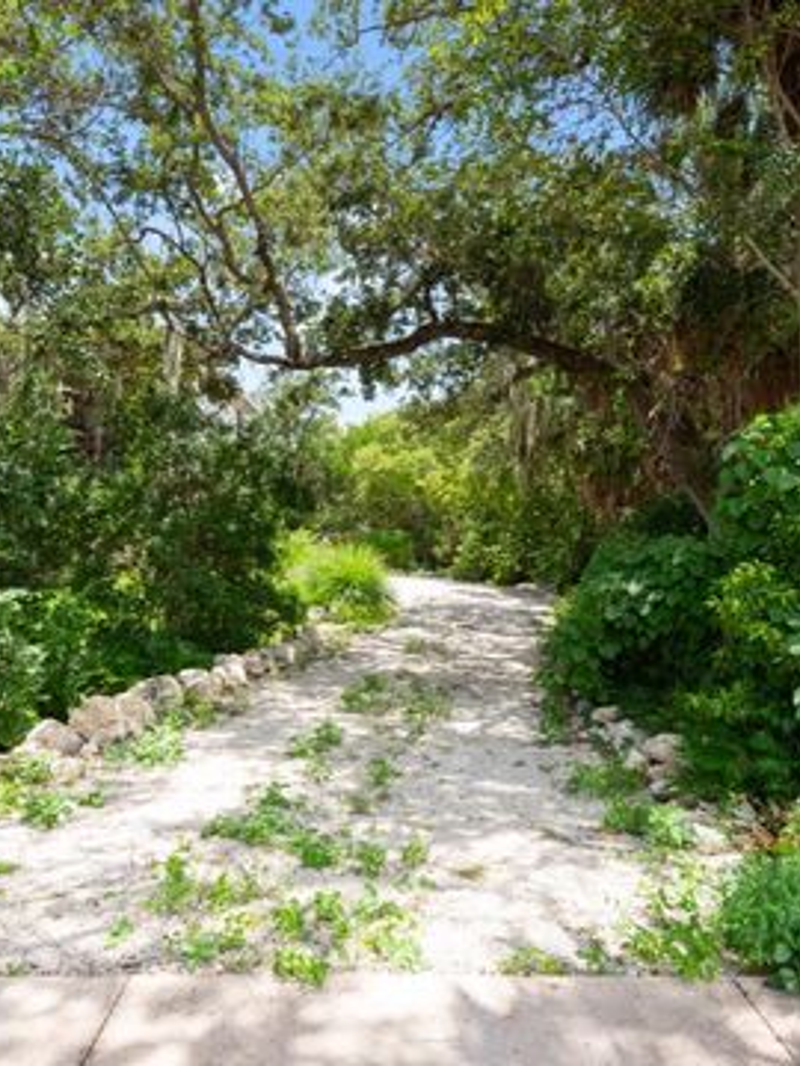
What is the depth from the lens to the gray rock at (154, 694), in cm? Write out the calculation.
Opposite edges: (141, 699), (177, 679)
Real span across the view ≈ 27.5 cm
Span in pixels = √((177 - 141)² + (699 - 679)²) = 41 px
Focal length ≈ 780 px
Distance = focal length × real span / span in pixels = 780 × 27.5 / 41 = 523.2 cm
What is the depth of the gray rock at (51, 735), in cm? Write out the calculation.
Opposite edges: (24, 736), (85, 743)
Real span across the view ≈ 33.0 cm
Span in pixels = √((85 - 24)² + (743 - 736)²) = 61 px
Distance = focal length × real span / span in pixels = 780 × 33.0 / 61 = 422.0 cm
